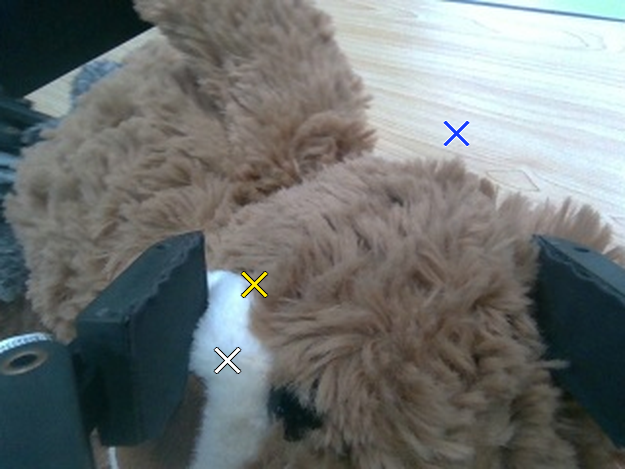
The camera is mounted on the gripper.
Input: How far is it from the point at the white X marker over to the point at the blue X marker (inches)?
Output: ~9.5 inches
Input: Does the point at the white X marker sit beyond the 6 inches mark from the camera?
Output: No
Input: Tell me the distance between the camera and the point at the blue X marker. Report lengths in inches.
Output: ~10.9 inches
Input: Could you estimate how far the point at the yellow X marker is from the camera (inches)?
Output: ~3.7 inches
